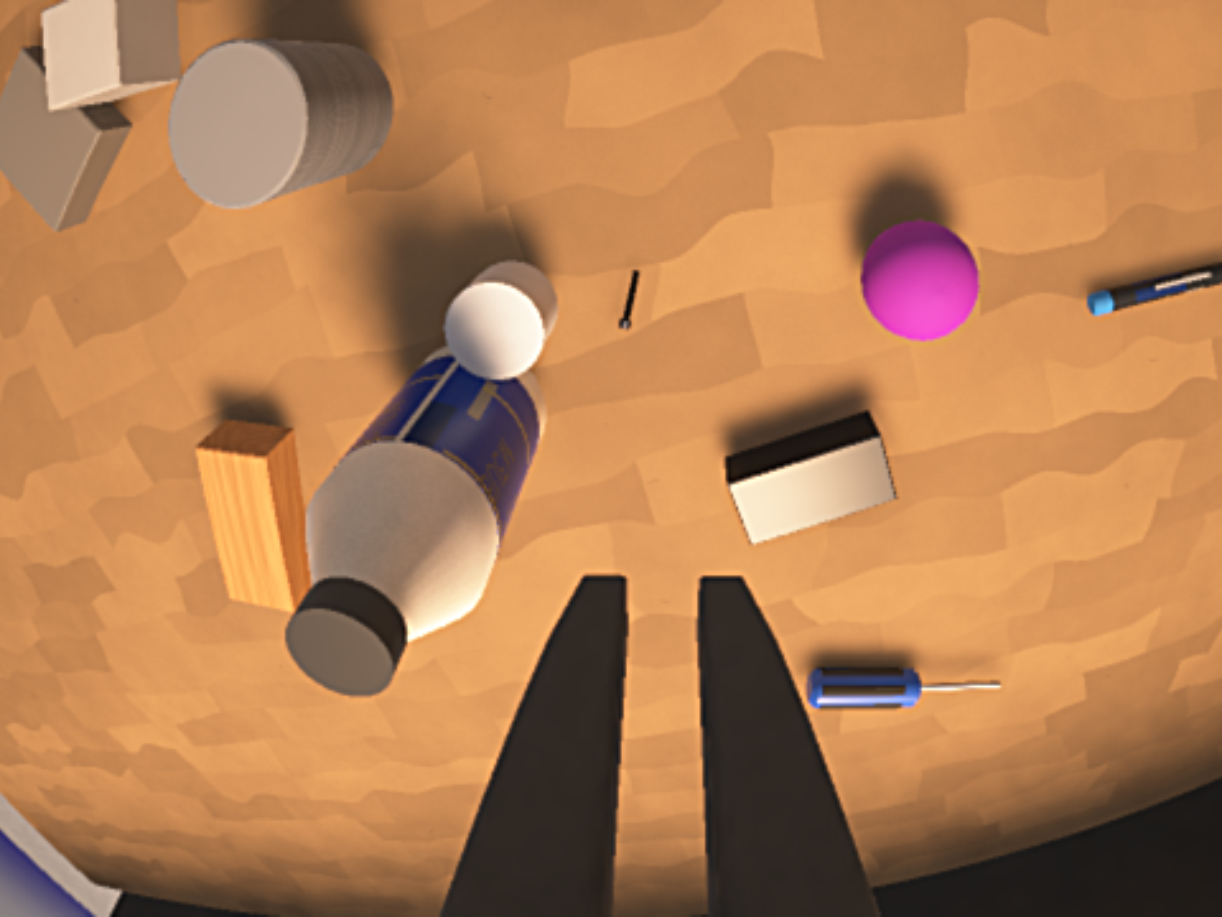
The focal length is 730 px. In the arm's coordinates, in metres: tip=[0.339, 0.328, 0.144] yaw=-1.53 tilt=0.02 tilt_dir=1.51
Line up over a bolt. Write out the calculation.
Bolt: pixel (630, 301)
Spot straight below the gripper: (676, 279)
Offset right in the image ≈ -0.017 m
Offset up in the image ≈ -0.008 m
Image right, in the arm's axes = (cos(yaw), sin(yaw)) = (cos(-1.53), sin(-1.53)) = (0.041, -0.999)
Image up, in the arm's axes = (-sin(yaw), cos(yaw)) = (0.999, 0.041)
Move = offset right × image right + offset up × image up = -0.017 × (0.041, -0.999) + (-0.008) × (0.999, 0.041) = (-0.009, 0.017) m
Target = tip + move = (0.339, 0.328) + (-0.009, 0.017) = (0.330, 0.345) m
Distance to move = √((-0.009)² + 0.017²) = 0.019 m
Lined up before moving (within 0.02 m)? 0.019 < 0.02, so yes
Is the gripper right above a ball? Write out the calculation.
Ball: pixel (920, 281)
Spot straight below the gripper: (676, 279)
Offset right in the image ≈ 0.080 m
Offset up in the image ≈ 0.014 m
Image right, in the arm's axes = (cos(yaw), sin(yaw)) = (cos(-1.53), sin(-1.53)) = (0.041, -0.999)
Image up, in the arm's axes = (-sin(yaw), cos(yaw)) = (0.999, 0.041)
Move = offset right × image right + offset up × image up = 0.080 × (0.041, -0.999) + 0.014 × (0.999, 0.041) = (0.017, -0.079) m
Target = tip + move = (0.339, 0.328) + (0.017, -0.079) = (0.356, 0.249) m
Distance to move = √(0.017² + (-0.079)²) = 0.081 m
Lined up (within 0.02 m)? 0.081 ≥ 0.02, so no
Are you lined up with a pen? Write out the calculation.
Pen: pixel (1162, 286)
Spot straight below the gripper: (676, 279)
Offset right in the image ≈ 0.202 m
Offset up in the image ≈ 0.016 m
Image right, in the arm's axes = (cos(yaw), sin(yaw)) = (cos(-1.53), sin(-1.53)) = (0.041, -0.999)
Image up, in the arm's axes = (-sin(yaw), cos(yaw)) = (0.999, 0.041)
Move = offset right × image right + offset up × image up = 0.202 × (0.041, -0.999) + 0.016 × (0.999, 0.041) = (0.024, -0.201) m
Target = tip + move = (0.339, 0.328) + (0.024, -0.201) = (0.363, 0.127) m
Distance to move = √(0.024² + (-0.201)²) = 0.202 m
Lined up (within 0.02 m)? 0.202 ≥ 0.02, so no
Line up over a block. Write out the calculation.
Block: pixel (810, 477)
Spot straight below the gripper: (676, 279)
Offset right in the image ≈ 0.053 m
Offset up in the image ≈ -0.070 m
Image right, in the arm's axes = (cos(yaw), sin(yaw)) = (cos(-1.53), sin(-1.53)) = (0.041, -0.999)
Image up, in the arm's axes = (-sin(yaw), cos(yaw)) = (0.999, 0.041)
Move = offset right × image right + offset up × image up = 0.053 × (0.041, -0.999) + (-0.070) × (0.999, 0.041) = (-0.068, -0.056) m
Target = tip + move = (0.339, 0.328) + (-0.068, -0.056) = (0.271, 0.272) m
Distance to move = √((-0.068)² + (-0.056)²) = 0.088 m
Lined up before moving (within 0.02 m)? 0.088 ≥ 0.02, so no
